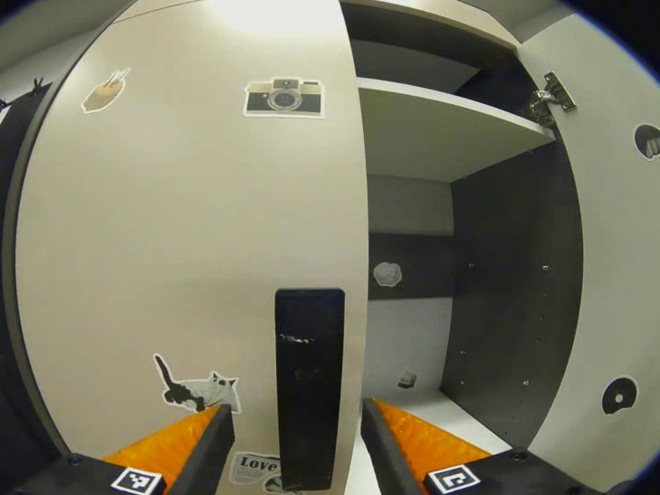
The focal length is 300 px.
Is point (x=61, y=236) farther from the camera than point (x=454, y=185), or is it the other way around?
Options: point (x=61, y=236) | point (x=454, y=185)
point (x=454, y=185)
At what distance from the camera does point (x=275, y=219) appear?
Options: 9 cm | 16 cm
16 cm
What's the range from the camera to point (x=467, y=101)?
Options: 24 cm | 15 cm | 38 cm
24 cm
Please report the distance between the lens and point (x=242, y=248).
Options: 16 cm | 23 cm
16 cm
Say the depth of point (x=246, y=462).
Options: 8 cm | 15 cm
15 cm
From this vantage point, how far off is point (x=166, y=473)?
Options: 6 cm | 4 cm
6 cm
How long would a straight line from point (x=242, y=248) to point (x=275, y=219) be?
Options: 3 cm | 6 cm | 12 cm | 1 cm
3 cm
